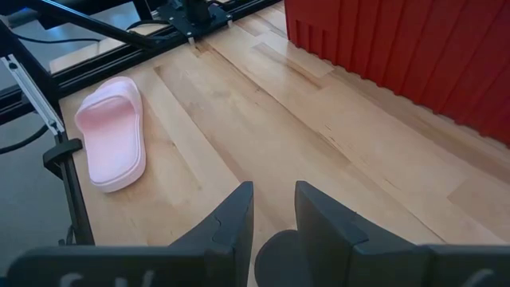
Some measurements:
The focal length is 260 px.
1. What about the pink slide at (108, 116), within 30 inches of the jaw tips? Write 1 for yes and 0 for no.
1
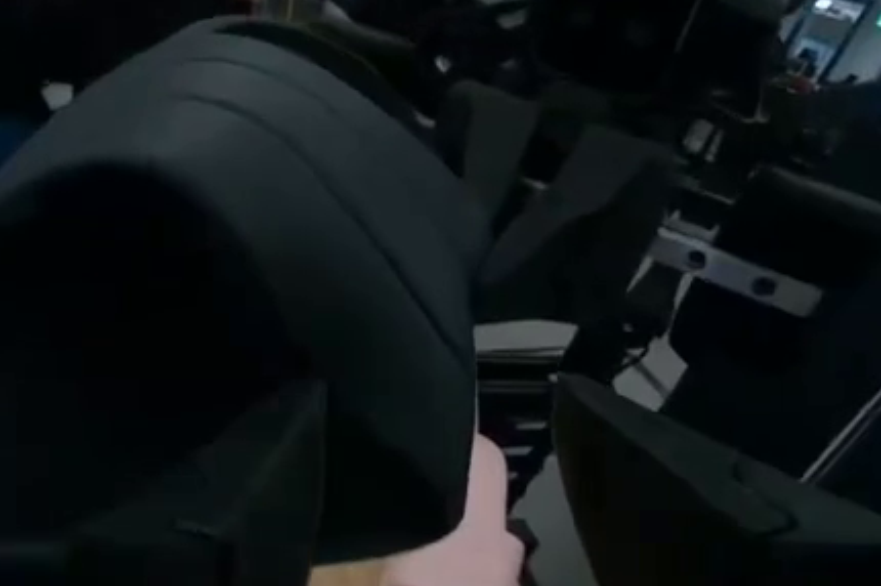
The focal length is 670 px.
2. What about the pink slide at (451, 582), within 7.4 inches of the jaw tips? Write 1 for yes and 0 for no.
0
